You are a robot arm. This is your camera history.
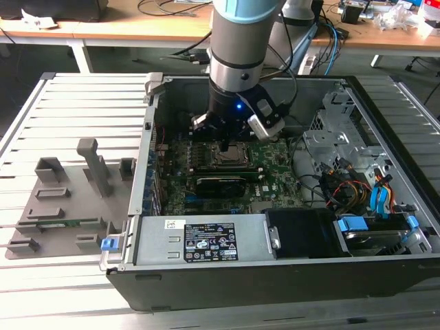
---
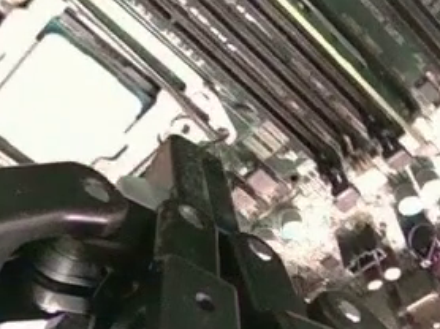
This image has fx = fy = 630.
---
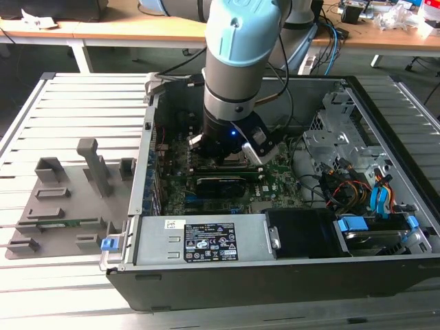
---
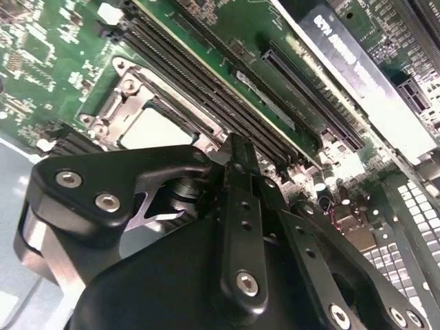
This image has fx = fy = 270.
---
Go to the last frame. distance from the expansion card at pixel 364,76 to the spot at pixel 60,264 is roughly 4.1 in
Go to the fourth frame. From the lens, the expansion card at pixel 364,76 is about 3.5 in away.
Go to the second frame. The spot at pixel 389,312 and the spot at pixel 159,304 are 7.2 in apart.
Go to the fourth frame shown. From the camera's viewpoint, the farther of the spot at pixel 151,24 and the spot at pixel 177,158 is the spot at pixel 151,24.
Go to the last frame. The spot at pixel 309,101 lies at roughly 6.4 in from the camera.
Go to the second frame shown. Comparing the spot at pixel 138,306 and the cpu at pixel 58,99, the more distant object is the cpu at pixel 58,99.
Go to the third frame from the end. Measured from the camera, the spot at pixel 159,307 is 3.4 in away.
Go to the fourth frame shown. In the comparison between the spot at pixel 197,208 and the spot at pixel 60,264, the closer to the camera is the spot at pixel 60,264.
